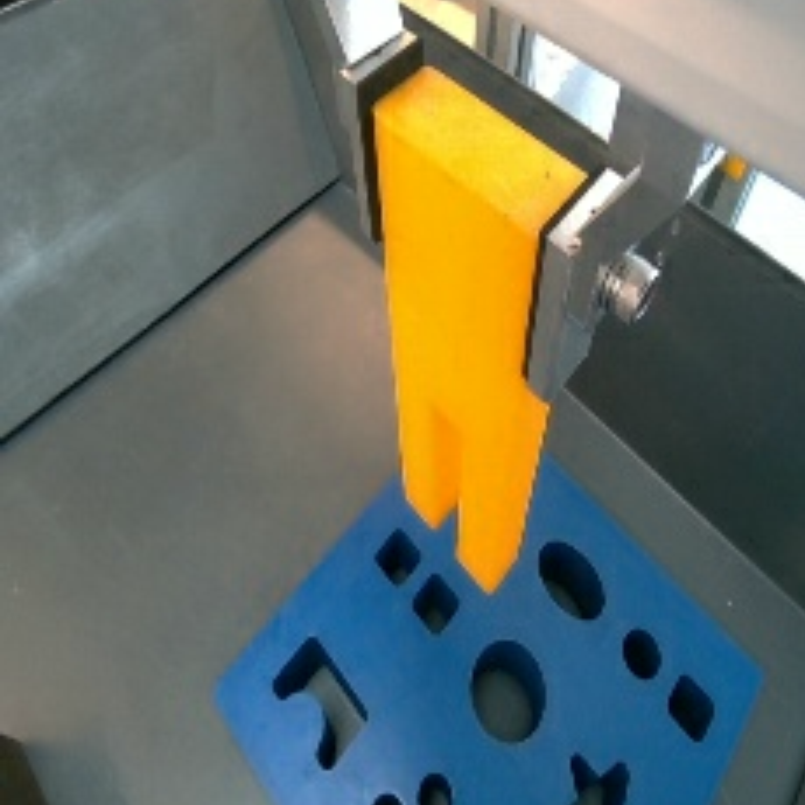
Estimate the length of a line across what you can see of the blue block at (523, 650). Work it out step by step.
Real size ~ 29.2 cm
Edges: (246, 650), (740, 650)
Size in the image = 740 - 246 = 494 px
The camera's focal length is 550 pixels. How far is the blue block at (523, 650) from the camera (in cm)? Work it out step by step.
Depth = focal length * real size / size in the image = 550 * 29.2 / 494 = 32.5 cm
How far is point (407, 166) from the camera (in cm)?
13.0
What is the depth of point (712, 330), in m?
0.36
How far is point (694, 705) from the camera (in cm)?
32.4
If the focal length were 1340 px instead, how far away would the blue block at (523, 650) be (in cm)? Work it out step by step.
Depth = focal length * real size / size in the image = 1340 * 29.2 / 494 = 79.2 cm
